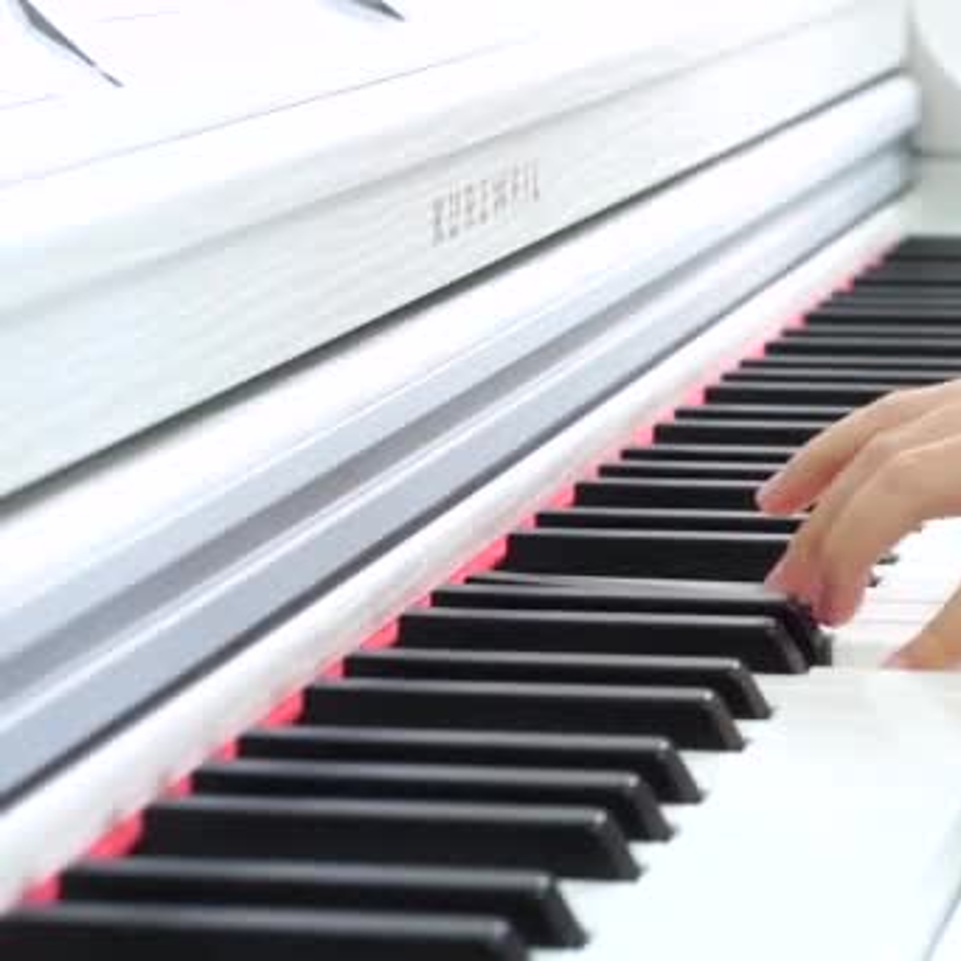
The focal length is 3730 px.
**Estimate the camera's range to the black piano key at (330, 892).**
58.9 cm

